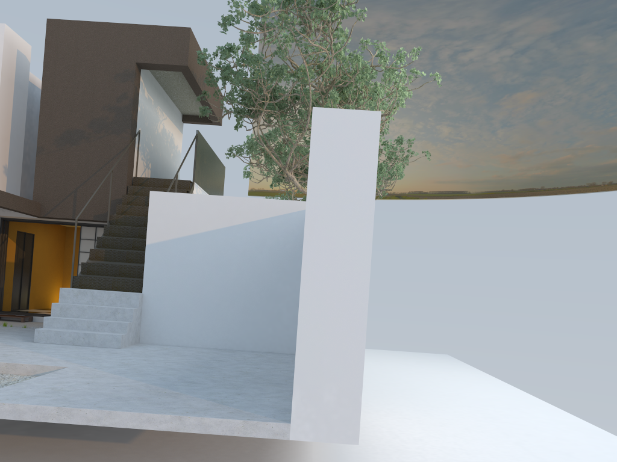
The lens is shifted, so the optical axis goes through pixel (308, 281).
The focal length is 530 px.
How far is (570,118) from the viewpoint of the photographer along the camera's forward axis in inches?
702

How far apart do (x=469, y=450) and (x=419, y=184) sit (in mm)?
15770

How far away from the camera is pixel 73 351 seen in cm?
653

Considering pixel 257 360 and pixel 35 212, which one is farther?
pixel 35 212

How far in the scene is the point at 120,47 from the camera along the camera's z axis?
10.0 m

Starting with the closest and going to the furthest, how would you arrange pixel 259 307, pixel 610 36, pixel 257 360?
pixel 257 360, pixel 259 307, pixel 610 36

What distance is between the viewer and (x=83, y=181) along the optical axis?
10.00 m

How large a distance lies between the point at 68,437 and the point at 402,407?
4751 mm

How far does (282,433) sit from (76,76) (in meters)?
9.05

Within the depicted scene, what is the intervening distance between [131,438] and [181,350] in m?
1.80

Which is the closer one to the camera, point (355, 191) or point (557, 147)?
point (355, 191)

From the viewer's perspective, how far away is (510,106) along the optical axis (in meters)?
19.1

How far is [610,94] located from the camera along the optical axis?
16997mm

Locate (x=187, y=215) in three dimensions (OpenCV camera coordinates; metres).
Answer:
(-1.78, -0.96, 7.81)

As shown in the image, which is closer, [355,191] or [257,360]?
[355,191]

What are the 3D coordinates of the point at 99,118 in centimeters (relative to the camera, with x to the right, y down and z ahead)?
(-393, -307, 1001)

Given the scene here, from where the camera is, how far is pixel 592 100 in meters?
17.4

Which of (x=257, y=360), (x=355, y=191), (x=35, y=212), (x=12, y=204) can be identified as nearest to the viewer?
(x=355, y=191)

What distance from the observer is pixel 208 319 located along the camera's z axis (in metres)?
7.78

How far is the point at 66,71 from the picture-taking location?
10.0 m

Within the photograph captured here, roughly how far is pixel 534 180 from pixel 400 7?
8.88 meters

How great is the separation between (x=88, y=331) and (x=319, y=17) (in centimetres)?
538

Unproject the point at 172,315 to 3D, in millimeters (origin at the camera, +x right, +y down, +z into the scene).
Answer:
(-2000, 504, 7794)
